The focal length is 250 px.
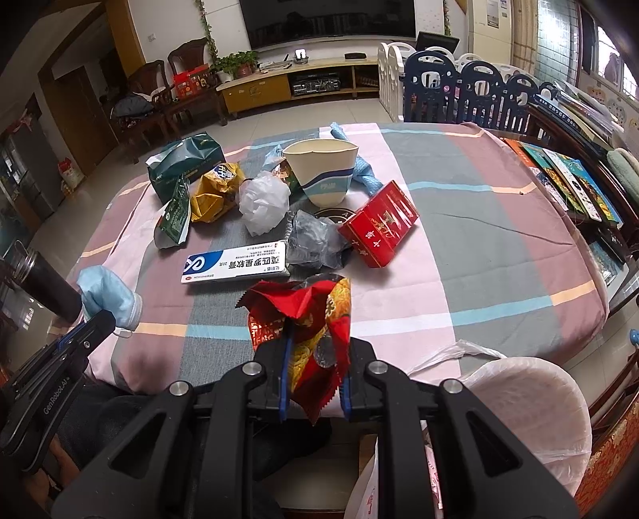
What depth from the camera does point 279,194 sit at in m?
0.288

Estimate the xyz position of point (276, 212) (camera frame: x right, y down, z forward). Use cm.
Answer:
(-4.8, -5.6, 29.0)

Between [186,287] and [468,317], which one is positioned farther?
[186,287]

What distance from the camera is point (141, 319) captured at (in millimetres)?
265

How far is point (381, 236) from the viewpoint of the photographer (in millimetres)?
242

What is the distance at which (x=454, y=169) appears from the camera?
1.178ft

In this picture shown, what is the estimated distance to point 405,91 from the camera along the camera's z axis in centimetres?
117.3

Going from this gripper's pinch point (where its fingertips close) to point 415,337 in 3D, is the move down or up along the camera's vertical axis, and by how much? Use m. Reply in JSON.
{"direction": "down", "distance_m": 0.038}

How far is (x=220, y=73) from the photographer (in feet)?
5.667

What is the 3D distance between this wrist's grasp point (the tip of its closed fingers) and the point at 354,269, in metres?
0.149

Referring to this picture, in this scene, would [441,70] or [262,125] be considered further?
[262,125]

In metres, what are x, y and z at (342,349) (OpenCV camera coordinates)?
(0.009, 0.032, 0.082)

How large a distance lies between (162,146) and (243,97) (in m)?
1.091

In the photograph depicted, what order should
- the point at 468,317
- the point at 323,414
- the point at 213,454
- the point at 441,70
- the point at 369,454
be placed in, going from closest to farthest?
the point at 213,454
the point at 323,414
the point at 468,317
the point at 369,454
the point at 441,70

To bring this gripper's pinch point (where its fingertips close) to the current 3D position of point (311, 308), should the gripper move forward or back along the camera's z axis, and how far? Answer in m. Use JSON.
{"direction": "back", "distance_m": 0.028}

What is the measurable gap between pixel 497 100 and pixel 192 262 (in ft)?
6.277

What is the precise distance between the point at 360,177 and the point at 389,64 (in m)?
1.620

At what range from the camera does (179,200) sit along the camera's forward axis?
1.148ft

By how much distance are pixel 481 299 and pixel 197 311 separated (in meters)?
0.325

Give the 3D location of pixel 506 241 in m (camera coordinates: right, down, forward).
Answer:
(0.256, -0.024, 0.259)

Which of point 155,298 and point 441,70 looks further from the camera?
point 441,70

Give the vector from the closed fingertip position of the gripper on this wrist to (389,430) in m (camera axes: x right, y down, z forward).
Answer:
(0.017, 0.007, -0.080)

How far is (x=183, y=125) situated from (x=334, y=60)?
178.1cm

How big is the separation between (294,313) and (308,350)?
21mm

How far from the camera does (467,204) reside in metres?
0.308

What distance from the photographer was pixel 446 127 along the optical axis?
47.0 centimetres

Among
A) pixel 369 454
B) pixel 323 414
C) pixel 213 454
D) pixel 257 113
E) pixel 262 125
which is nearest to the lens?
pixel 213 454
